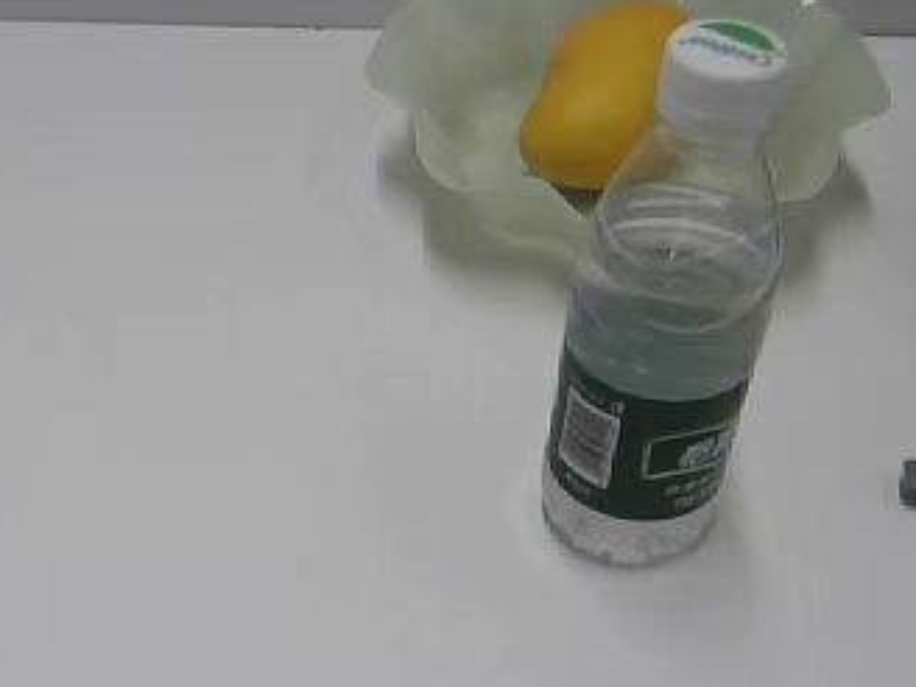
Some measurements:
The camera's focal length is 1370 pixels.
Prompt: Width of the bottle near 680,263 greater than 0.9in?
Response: yes

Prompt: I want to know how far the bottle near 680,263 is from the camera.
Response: Estimated at 37.4cm.

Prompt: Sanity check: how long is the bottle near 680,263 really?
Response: 17.0cm, roughly.

